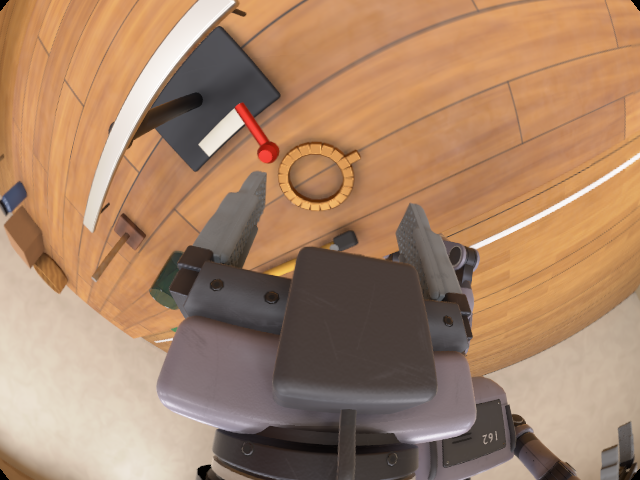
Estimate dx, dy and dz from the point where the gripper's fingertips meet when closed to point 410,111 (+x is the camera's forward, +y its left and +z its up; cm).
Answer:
(9.4, -10.2, 13.5)

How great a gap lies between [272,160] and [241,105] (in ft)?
0.231

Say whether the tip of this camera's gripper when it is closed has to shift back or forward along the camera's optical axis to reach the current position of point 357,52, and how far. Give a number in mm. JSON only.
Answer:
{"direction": "forward", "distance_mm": 53}

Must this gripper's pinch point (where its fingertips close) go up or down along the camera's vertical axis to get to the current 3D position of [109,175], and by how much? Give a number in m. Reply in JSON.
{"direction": "up", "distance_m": 0.032}

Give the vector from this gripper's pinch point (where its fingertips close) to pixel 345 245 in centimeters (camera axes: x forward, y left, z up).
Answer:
(21.2, -2.9, -3.3)

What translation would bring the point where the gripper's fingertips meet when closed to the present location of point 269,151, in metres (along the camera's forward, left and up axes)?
(0.062, 0.060, 0.063)

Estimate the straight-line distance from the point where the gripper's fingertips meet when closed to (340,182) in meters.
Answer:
0.183

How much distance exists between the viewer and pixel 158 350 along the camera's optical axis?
12.606ft

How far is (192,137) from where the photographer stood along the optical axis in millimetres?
280

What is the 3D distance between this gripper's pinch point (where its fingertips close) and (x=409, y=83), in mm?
201

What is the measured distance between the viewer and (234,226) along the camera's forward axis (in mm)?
103

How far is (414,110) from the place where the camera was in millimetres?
248

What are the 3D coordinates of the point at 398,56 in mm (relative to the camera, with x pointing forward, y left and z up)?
(205, -91, 212)

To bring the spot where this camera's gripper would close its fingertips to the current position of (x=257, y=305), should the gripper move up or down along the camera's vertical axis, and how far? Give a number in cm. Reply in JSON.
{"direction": "down", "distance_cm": 4.3}

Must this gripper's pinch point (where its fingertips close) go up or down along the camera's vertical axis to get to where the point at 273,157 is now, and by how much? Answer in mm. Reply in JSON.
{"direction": "up", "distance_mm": 58}

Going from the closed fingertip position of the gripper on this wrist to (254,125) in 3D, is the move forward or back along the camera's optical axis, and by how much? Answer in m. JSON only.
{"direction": "forward", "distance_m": 0.062}

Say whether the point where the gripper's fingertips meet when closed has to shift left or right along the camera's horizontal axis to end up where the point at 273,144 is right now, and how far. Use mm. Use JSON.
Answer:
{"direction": "left", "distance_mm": 58}

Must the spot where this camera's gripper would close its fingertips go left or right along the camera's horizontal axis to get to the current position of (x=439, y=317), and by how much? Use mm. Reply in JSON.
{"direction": "right", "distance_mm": 31}

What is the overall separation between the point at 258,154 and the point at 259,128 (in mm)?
30
